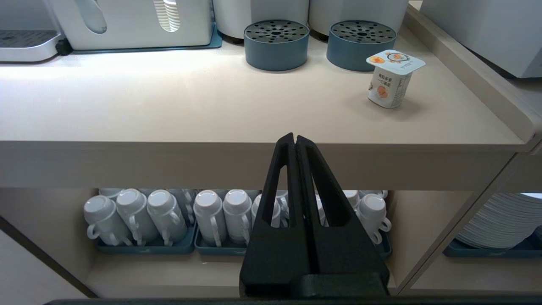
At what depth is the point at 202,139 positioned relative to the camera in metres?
0.36

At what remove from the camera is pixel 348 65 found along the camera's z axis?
0.50 meters

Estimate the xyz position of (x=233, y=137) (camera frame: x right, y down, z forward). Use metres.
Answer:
(-0.047, -0.024, 0.359)

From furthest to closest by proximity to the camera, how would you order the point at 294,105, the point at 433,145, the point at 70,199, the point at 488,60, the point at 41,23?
the point at 70,199 > the point at 41,23 > the point at 488,60 > the point at 294,105 > the point at 433,145

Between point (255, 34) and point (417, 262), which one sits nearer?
point (255, 34)

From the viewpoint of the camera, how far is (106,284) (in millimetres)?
728

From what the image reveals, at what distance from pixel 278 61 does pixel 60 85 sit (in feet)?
1.22

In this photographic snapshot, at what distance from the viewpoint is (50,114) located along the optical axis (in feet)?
1.31

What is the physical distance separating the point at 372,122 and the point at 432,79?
0.617ft

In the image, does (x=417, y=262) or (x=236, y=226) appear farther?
(x=236, y=226)

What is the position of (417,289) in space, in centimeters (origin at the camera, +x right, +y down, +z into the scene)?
(37.7, 34.3, 70.3)

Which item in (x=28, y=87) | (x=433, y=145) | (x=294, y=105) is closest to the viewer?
(x=433, y=145)

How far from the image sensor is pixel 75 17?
520 millimetres

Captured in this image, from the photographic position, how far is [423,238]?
23.14 inches

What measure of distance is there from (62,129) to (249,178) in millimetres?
262

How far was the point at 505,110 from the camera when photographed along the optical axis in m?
0.38

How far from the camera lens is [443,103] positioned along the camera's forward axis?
41.8 cm

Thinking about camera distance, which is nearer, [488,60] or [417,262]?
[488,60]

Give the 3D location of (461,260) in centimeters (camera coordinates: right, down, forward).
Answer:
(53.2, 29.2, 76.2)

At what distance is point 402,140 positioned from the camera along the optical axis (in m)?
0.35

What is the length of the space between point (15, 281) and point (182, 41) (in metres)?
0.69

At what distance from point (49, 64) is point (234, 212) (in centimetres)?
48.5

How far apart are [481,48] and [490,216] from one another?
0.42m
